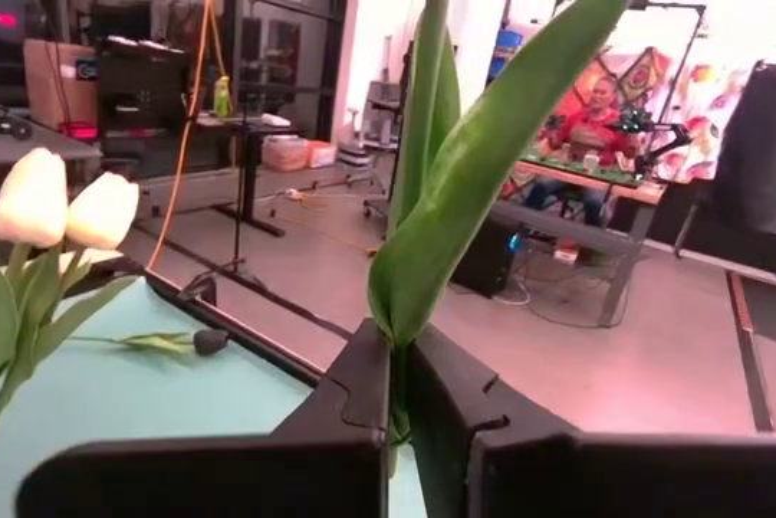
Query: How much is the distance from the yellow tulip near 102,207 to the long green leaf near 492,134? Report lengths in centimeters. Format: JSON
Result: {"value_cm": 25}
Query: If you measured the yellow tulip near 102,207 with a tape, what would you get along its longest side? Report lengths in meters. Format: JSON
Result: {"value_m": 0.05}
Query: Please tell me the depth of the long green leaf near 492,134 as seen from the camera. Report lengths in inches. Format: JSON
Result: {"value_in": 4}
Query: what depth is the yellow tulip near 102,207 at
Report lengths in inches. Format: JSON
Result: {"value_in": 11}
